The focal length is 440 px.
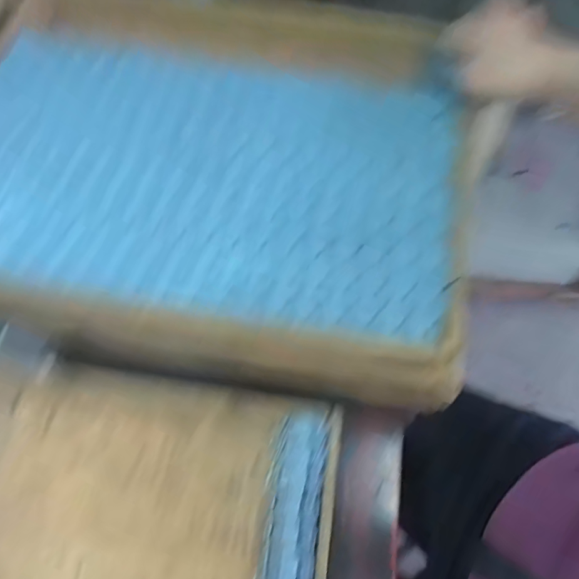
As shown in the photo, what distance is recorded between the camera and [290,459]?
1.314 feet

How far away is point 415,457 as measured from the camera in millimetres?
475

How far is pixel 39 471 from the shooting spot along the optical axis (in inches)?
16.47

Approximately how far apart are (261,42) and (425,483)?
533 millimetres

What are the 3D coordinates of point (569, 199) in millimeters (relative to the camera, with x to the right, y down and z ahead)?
(655, -197, 1069)

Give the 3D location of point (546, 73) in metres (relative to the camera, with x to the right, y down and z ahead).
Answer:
(0.230, -0.185, 0.427)

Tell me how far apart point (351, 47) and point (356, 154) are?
0.630ft

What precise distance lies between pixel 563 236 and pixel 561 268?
0.084m

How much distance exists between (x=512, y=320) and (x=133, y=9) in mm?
1106

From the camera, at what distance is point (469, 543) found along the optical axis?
0.422m

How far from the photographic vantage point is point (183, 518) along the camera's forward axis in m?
0.414

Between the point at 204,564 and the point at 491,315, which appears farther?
the point at 491,315

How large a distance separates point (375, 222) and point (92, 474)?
1.202 feet

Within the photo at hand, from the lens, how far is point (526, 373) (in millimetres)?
1216

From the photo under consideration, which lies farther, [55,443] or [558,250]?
[558,250]

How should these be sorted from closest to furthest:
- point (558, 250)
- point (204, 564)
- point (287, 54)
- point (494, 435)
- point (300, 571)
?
point (300, 571)
point (204, 564)
point (494, 435)
point (287, 54)
point (558, 250)

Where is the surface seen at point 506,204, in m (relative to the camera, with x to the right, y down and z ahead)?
(0.532, -0.194, 1.123)

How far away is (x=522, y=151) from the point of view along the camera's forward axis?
1045mm

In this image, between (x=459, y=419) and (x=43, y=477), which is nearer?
(x=43, y=477)

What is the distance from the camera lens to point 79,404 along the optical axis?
1.476 feet

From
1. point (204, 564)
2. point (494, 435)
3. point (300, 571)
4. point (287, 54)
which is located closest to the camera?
point (300, 571)

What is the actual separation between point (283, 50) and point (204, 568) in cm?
56.9

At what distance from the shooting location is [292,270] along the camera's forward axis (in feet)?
1.285
